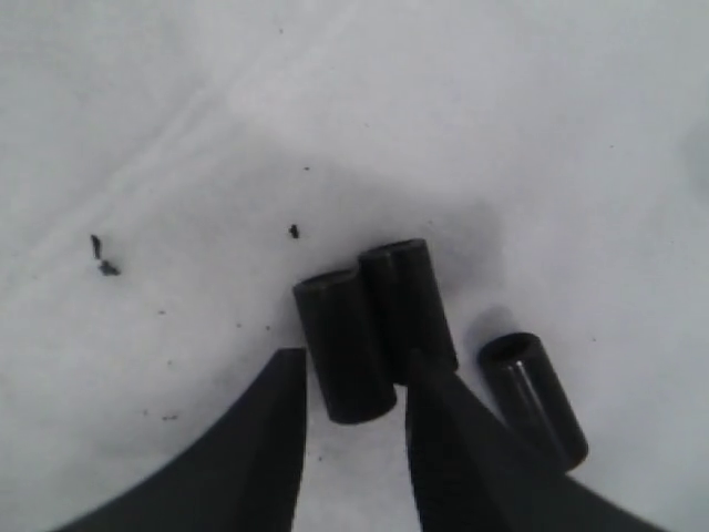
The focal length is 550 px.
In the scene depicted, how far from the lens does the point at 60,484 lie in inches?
4.97

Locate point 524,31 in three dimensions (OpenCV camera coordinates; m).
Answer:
(0.050, -0.063, 0.164)

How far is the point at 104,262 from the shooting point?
0.128 metres

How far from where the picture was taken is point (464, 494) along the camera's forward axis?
0.233ft

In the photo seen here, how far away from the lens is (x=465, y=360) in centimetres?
16.1

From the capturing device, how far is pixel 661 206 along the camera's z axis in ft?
0.600

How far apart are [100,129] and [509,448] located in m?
0.110

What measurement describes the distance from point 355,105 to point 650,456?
0.151 metres

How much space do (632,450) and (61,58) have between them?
0.657 ft

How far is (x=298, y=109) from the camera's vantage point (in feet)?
0.468

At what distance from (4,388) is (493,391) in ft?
0.403

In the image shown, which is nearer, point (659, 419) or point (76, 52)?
point (76, 52)

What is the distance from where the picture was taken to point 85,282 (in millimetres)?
127

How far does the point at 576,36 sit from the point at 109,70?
134mm

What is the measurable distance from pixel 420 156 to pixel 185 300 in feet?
0.243

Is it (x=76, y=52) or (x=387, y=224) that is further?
(x=387, y=224)

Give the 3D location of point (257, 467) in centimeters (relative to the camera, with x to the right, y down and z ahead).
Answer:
(-1.3, 3.0, 7.3)

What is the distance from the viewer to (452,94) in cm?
15.7

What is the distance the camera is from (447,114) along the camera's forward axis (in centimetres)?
15.7

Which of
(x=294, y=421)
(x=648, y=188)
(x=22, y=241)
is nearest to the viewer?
(x=294, y=421)

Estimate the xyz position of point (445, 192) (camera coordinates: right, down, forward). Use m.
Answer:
(0.026, -0.014, 0.157)

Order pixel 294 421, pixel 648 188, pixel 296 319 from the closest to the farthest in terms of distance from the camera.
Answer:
pixel 294 421 < pixel 296 319 < pixel 648 188

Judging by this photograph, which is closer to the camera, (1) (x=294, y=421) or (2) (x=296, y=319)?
(1) (x=294, y=421)
